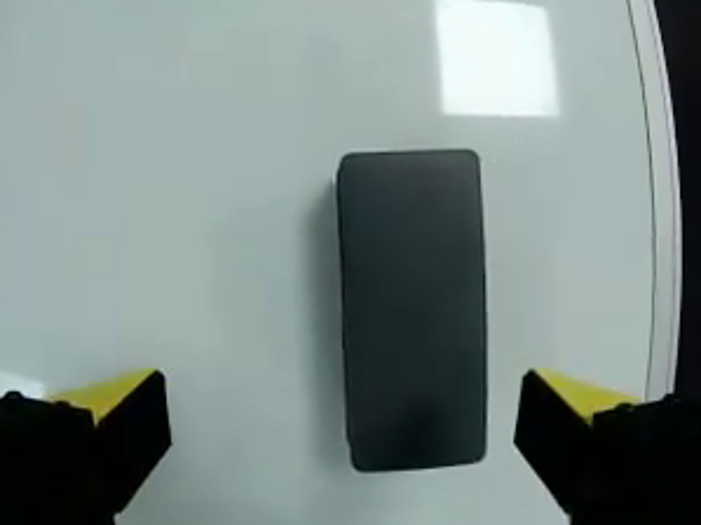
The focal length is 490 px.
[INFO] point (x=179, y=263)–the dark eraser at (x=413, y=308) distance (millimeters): 98
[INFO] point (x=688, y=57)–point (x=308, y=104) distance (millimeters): 198
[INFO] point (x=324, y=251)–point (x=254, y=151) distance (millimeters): 50
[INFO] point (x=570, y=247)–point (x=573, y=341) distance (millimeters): 41
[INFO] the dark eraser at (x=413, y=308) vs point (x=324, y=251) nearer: dark eraser at (x=413, y=308)
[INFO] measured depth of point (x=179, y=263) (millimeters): 194
